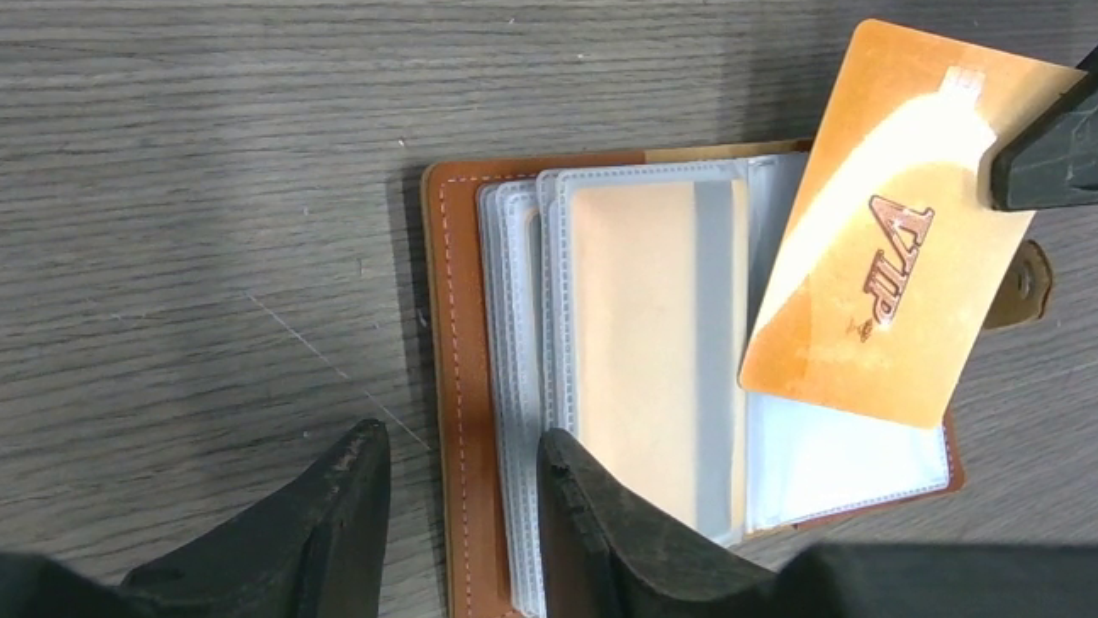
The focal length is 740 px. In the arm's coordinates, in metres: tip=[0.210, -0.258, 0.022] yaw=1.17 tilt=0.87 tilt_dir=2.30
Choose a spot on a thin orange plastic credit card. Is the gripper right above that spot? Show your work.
Thin orange plastic credit card: at (898, 241)
Spot straight below the gripper: (454, 441)
Error right in the picture ≈ 0.099 m
Error up in the picture ≈ 0.042 m
Picture right, in the arm's axes = (cos(yaw), sin(yaw)) = (cos(1.17), sin(1.17)) = (0.390, 0.921)
Picture up, in the arm's axes = (-sin(yaw), cos(yaw)) = (-0.921, 0.390)
Move = error right · picture right + error up · picture up = 0.099 · (0.390, 0.921) + 0.042 · (-0.921, 0.390) = (0.000, 0.108) m
New position = tip + move = (0.210, -0.258) + (0.000, 0.108) = (0.210, -0.150) m
Length of the move = √(0.000² + 0.108²) = 0.108 m
Lined up (within 0.02 m)? 0.108 ≥ 0.02, so no
